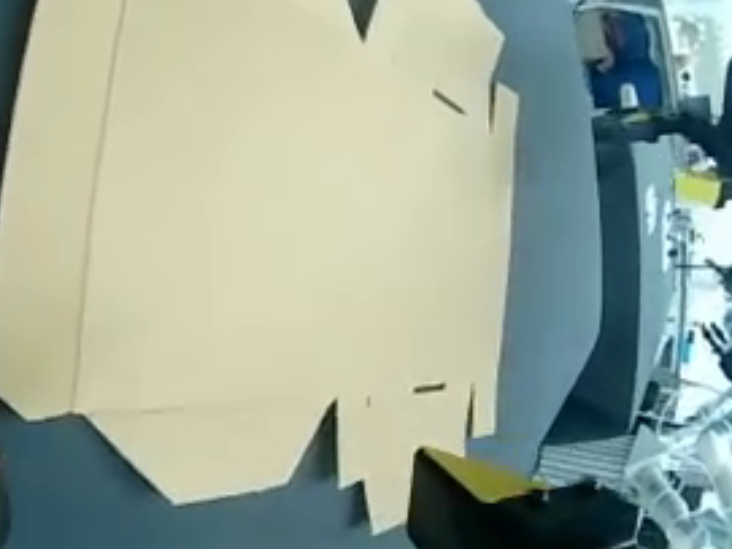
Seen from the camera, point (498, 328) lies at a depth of 18.5 inches.
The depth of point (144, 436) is 7.8 inches.
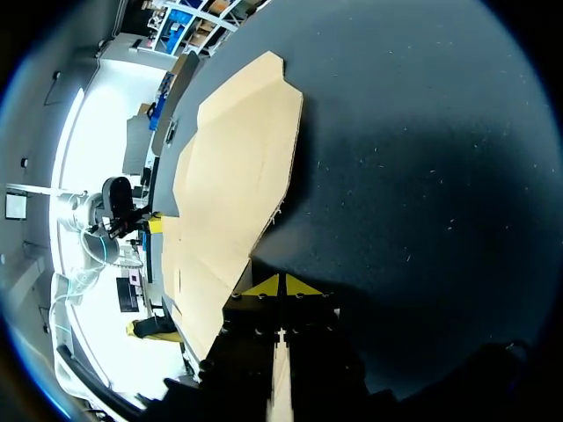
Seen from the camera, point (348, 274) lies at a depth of 3.0 inches.
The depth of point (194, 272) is 8.0 inches.
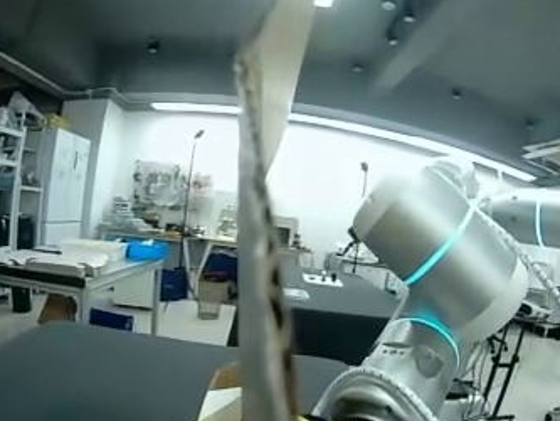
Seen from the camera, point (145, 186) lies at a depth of 188.3 inches.
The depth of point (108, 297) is 135.5 inches.
